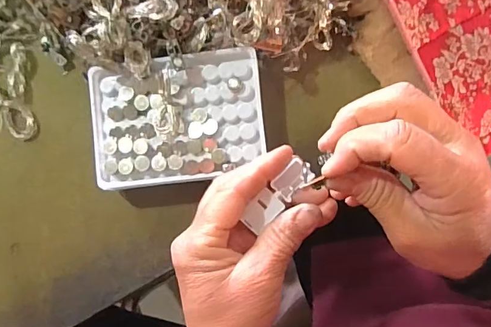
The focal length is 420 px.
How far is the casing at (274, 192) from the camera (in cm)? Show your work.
Endpoints: (308, 163), (249, 229)
Physical span ~ 5.8 cm
Span in pixels = sqrt((308 - 249)**2 + (229 - 163)**2) = 89 px
Distance = focal length * physical span / span in pixels = 420 * 5.8 / 89 = 27.4 cm
